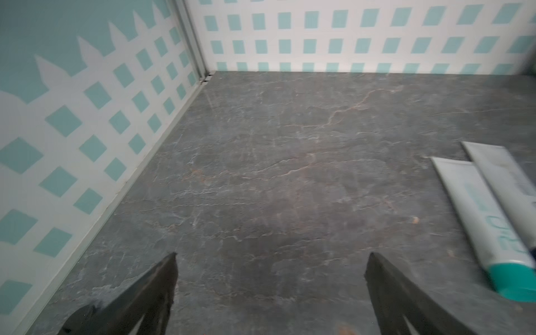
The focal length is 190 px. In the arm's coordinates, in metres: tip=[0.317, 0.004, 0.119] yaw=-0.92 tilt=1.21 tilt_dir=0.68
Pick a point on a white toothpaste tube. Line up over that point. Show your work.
White toothpaste tube: pixel (469, 203)
Spot straight below the gripper: (280, 304)
Error right in the image ≈ 0.227 m
Error up in the image ≈ 0.086 m
Image right, in the arm's axes = (cos(yaw), sin(yaw)) = (cos(-0.92), sin(-0.92)) = (0.606, -0.796)
Image up, in the arm's axes = (-sin(yaw), cos(yaw)) = (0.796, 0.606)
Move = error right × image right + error up × image up = 0.227 × (0.606, -0.796) + 0.086 × (0.796, 0.606) = (0.206, -0.129) m
Target = tip + move = (0.317, 0.004) + (0.206, -0.129) = (0.523, -0.125) m
Length of the move = √(0.206² + (-0.129)²) = 0.243 m
Lined up before the move (within 0.02 m)? 0.243 ≥ 0.02, so no
